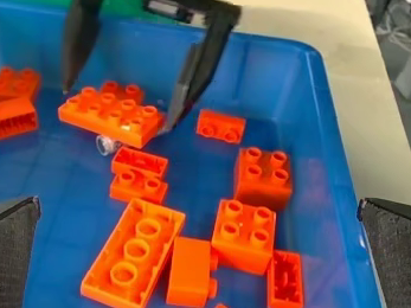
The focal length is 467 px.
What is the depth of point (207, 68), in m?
0.271
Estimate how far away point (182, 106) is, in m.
0.276
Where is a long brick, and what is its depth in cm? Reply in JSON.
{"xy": [111, 115], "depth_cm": 28.0}
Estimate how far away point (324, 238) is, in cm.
20.6
